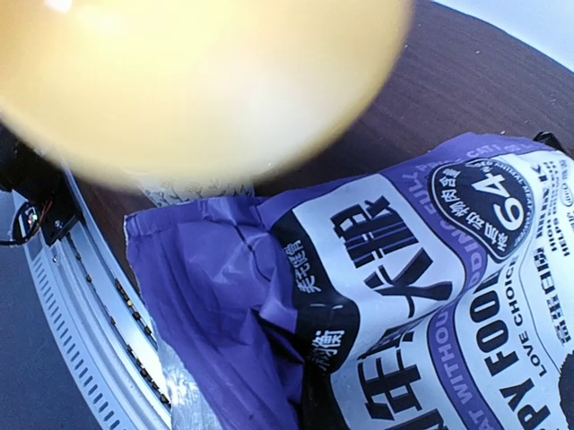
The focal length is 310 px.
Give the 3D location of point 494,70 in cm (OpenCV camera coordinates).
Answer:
(30.6, -21.5, 35.2)

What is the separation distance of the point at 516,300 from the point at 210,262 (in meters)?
0.122

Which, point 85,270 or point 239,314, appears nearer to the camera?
point 239,314

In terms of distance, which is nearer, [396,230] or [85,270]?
[396,230]

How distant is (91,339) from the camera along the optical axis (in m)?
0.254

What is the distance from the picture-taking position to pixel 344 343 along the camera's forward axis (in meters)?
0.080

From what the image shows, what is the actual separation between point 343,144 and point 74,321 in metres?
0.360

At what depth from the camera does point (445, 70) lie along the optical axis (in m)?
0.360

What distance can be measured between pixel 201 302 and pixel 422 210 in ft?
0.291

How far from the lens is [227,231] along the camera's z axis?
107mm

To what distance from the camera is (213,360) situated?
0.064 meters

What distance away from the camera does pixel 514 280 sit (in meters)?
0.103

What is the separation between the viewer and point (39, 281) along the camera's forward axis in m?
0.295

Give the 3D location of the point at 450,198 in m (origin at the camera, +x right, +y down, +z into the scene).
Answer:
(0.067, -0.006, 0.116)

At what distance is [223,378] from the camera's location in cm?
6.0

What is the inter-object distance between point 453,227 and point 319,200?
0.055 m
